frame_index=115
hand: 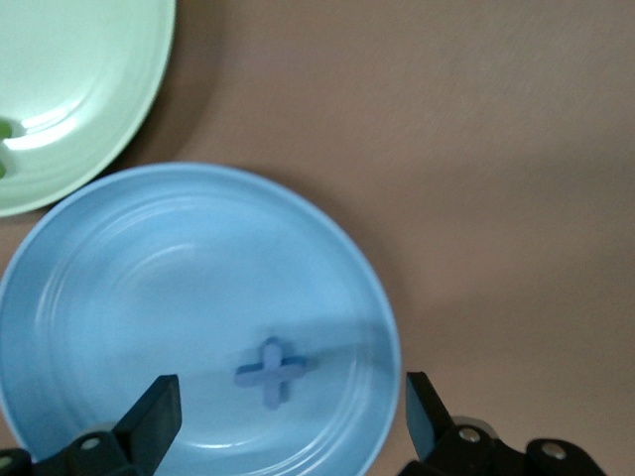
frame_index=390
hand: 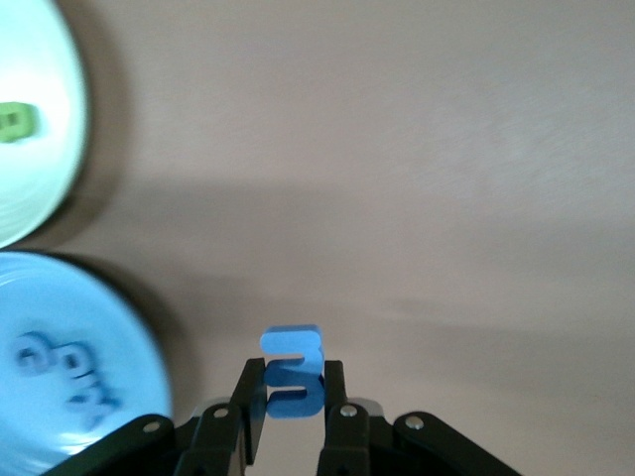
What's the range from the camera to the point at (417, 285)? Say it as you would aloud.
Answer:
Ten inches.
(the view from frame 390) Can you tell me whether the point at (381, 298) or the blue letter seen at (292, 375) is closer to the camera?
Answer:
The blue letter seen at (292, 375).
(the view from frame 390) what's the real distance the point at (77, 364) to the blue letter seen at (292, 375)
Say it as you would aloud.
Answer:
Eight inches.
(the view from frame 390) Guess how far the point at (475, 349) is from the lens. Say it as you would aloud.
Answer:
Ten inches.
